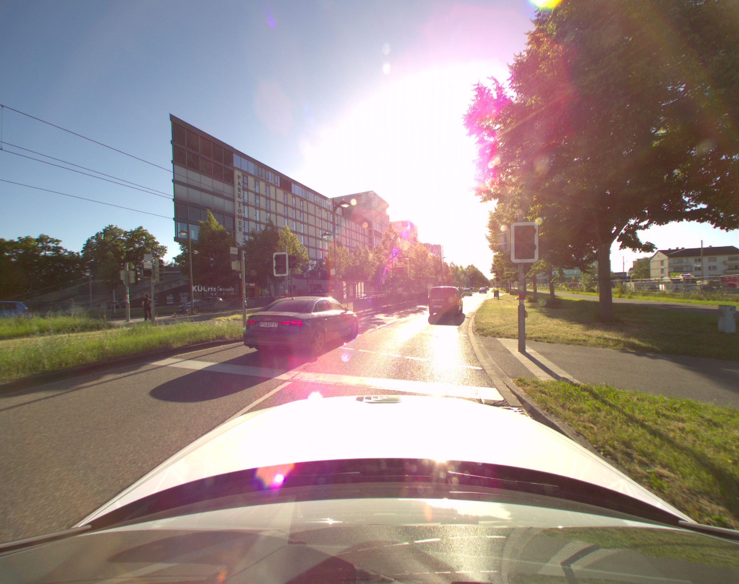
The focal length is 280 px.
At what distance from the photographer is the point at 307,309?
6723 millimetres

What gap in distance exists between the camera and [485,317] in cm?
1321

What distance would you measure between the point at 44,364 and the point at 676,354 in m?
12.7

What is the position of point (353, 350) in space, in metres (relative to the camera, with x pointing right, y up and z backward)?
(-0.56, -1.53, -7.18)

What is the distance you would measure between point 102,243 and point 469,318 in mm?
72359

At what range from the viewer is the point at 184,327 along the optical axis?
8.83 meters

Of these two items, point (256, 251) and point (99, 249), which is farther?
point (99, 249)

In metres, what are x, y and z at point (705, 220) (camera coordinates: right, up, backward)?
(10.73, 2.24, -8.97)

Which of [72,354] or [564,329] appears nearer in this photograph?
[72,354]

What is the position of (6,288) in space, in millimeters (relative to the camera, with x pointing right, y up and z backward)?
(-61404, 326, -46178)

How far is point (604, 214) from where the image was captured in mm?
10674

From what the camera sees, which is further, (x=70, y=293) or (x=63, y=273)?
(x=63, y=273)

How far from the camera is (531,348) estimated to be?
7150 millimetres

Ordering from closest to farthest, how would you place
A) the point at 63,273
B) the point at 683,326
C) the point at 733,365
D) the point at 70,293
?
the point at 733,365
the point at 683,326
the point at 70,293
the point at 63,273

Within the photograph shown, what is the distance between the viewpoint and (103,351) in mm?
5737

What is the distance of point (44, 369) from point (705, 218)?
17.3 metres

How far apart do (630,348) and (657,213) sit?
5590mm

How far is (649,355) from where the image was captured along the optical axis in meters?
6.20

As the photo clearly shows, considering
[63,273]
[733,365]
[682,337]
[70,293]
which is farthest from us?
[63,273]

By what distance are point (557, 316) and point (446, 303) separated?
5405mm

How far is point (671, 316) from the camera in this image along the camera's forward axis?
12.8 meters

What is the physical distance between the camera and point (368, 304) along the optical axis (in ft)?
61.3

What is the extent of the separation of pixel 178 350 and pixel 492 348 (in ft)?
25.9
